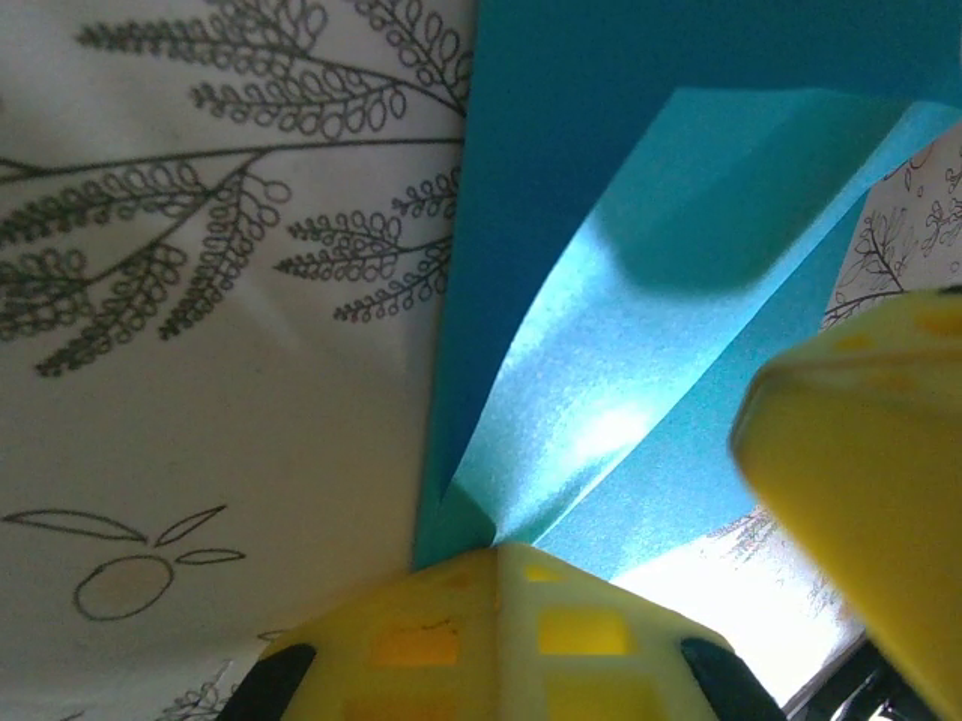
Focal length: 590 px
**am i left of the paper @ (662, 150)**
Yes.

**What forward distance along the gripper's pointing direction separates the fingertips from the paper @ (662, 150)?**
The paper @ (662, 150) is 1.1 centimeters ahead.

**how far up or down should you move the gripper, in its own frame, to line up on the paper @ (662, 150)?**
Go 6.3 centimeters up.

